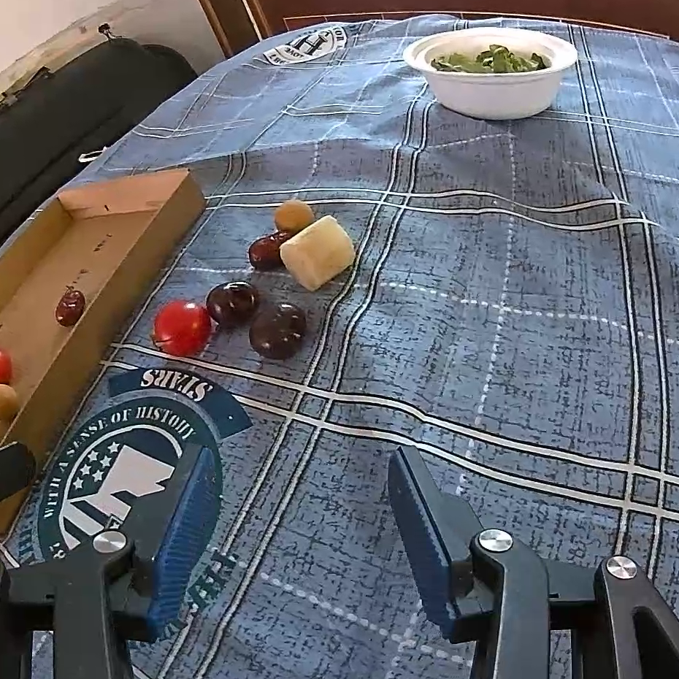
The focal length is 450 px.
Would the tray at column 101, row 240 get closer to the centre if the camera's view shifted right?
no
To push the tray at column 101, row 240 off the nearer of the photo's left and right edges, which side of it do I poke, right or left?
right
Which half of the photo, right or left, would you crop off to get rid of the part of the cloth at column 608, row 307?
right
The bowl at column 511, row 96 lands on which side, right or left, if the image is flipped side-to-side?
left
